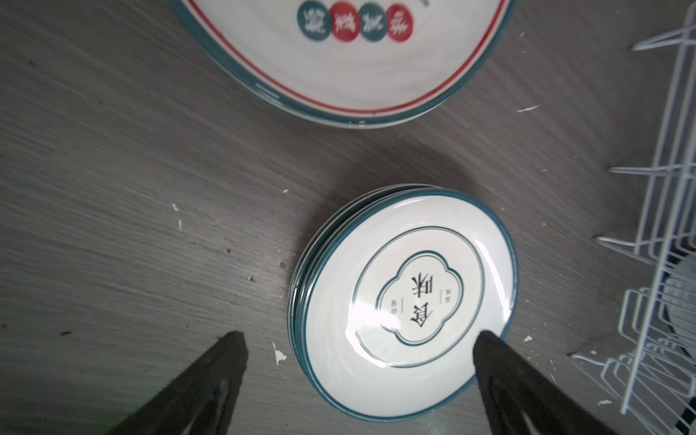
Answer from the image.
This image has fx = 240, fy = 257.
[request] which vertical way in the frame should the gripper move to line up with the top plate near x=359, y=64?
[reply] up
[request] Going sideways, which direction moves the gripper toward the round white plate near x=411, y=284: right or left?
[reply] right
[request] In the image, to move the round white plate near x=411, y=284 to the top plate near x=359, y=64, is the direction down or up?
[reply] up
